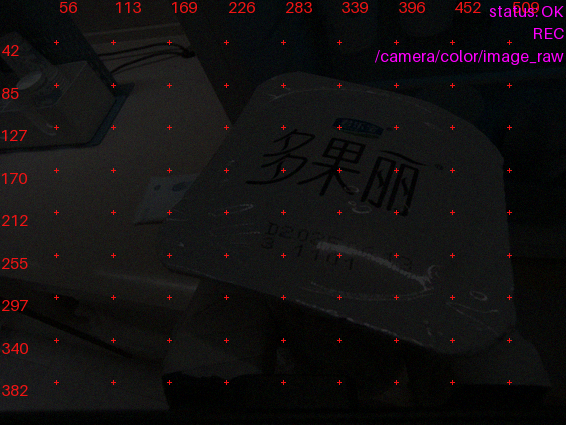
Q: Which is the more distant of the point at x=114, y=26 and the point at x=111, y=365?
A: the point at x=111, y=365
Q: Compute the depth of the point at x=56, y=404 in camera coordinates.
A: 58.6 inches
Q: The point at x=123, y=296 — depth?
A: 22.6 inches
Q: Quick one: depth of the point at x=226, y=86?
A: 12.2 inches
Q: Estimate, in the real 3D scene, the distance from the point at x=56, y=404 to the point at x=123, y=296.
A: 50.0 inches
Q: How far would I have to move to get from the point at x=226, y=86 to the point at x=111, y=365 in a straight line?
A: 61.0 inches
